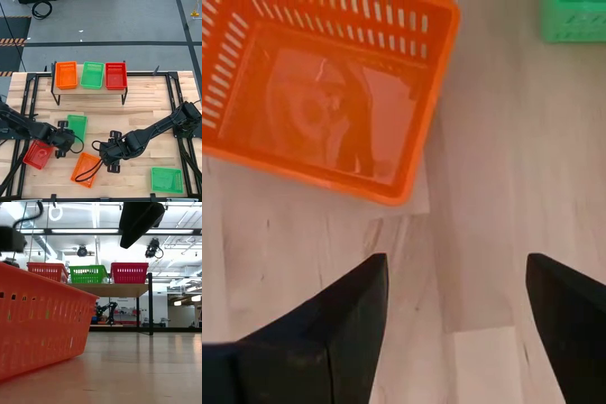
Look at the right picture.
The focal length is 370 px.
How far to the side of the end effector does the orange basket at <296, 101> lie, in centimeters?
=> left: 9.9
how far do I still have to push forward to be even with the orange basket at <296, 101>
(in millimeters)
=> 151
